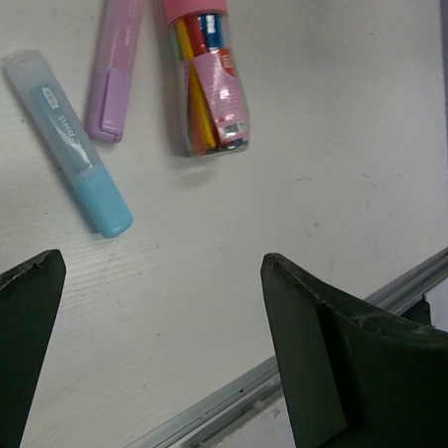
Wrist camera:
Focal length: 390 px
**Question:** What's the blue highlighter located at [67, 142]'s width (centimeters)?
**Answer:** 2.3 cm

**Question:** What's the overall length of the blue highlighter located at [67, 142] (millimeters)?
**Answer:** 121 mm

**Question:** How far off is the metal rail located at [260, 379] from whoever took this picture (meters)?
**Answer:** 0.351 m

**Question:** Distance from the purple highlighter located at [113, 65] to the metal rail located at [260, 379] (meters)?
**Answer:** 0.290 m

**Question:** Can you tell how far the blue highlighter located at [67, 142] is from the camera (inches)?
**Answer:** 8.9 in

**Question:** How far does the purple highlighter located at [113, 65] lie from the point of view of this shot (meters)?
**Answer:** 0.241 m

